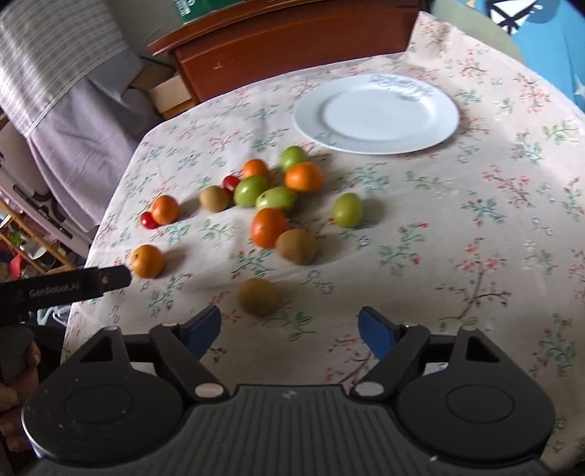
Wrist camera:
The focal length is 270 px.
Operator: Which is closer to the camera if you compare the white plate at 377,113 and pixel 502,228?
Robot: Pixel 502,228.
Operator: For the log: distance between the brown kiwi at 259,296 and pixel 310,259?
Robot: 4.7 centimetres.
